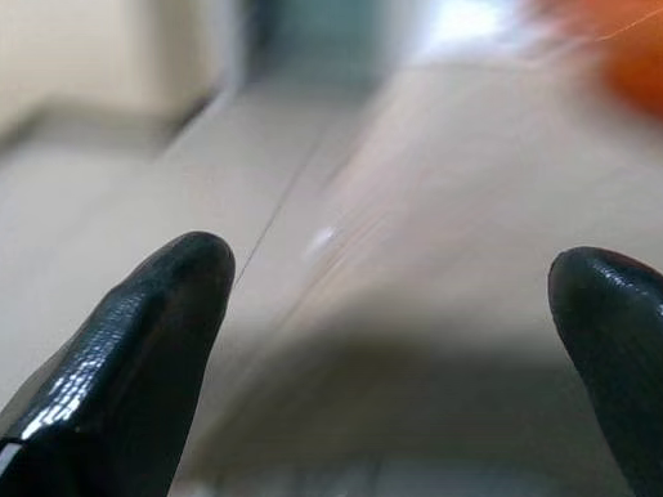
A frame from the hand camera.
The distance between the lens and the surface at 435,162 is 24.8 centimeters.
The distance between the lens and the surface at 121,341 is 6.6 centimeters.
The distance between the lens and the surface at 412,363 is 17.2 centimeters.
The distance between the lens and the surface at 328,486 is 21.8 centimeters.
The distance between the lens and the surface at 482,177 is 23.7 centimeters.
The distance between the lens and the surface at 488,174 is 23.9 centimeters.
